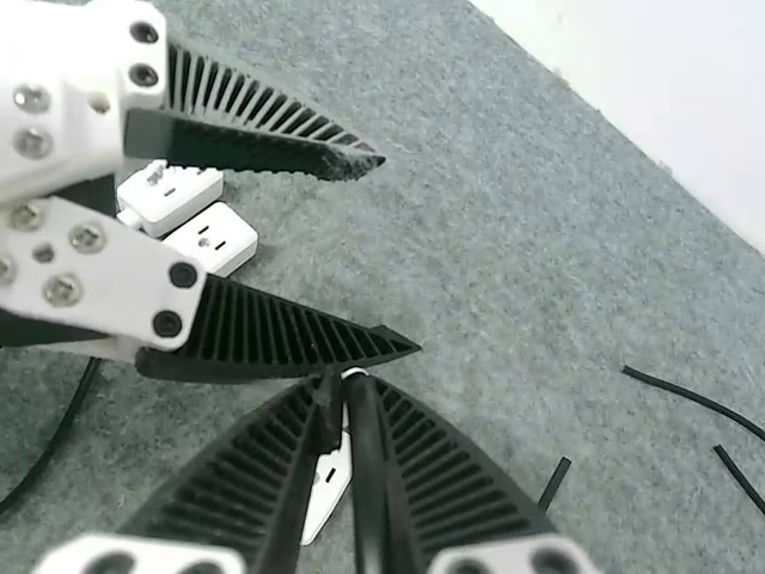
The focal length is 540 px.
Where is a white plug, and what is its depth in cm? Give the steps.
Location: (216, 238)
Edges: (195, 217), (233, 269)
Size in pixels = √((233 - 195)² + (269 - 217)²) = 64 px
Actual size ≈ 3.3 cm
Distance from the camera = focal length · actual size / size in pixels = 540 · 3.3 / 64 = 27.8 cm
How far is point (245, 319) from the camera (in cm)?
12.5
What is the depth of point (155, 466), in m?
0.234
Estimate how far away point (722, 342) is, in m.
0.370
